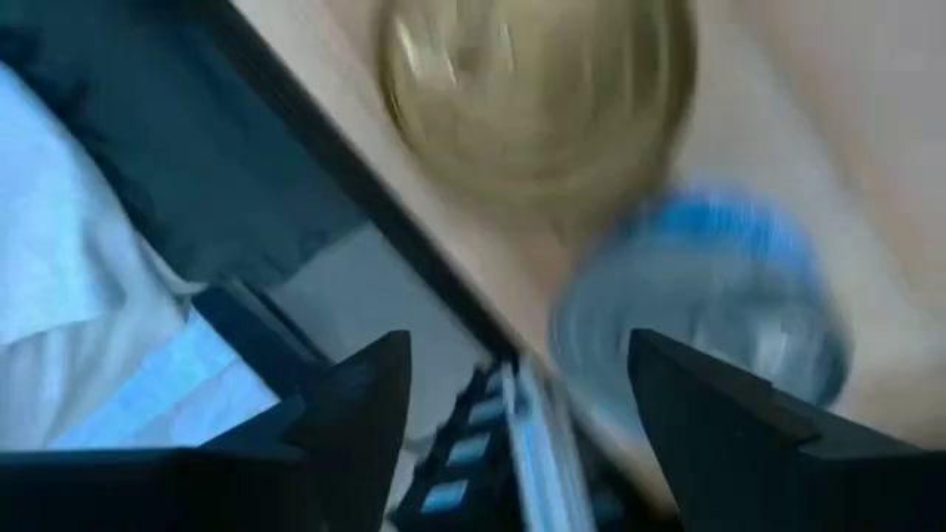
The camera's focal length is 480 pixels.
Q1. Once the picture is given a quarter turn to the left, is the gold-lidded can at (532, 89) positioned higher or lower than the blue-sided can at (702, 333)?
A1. lower

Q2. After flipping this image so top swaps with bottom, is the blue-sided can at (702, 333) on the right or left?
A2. right

